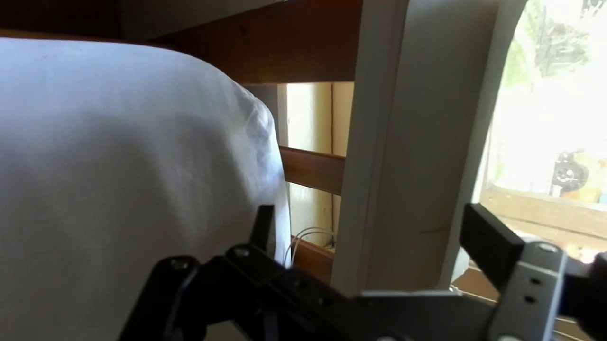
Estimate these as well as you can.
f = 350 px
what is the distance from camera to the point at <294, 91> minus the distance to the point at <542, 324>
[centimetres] ~36.8cm
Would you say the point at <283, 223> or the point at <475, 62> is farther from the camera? The point at <283, 223>
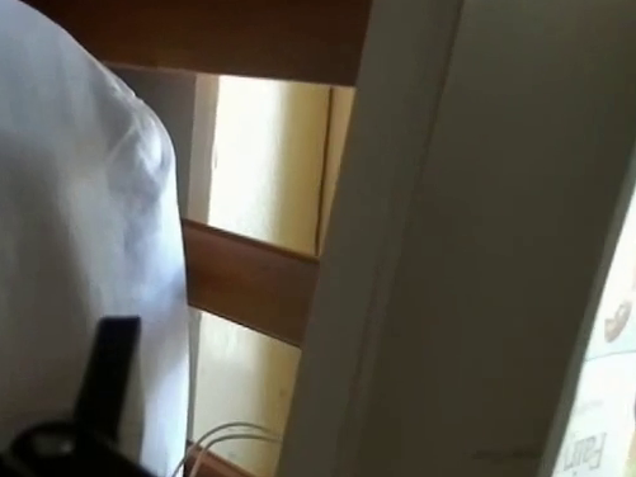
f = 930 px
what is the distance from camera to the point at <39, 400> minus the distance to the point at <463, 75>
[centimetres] ~7.2cm
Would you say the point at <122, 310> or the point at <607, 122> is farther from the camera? The point at <122, 310>
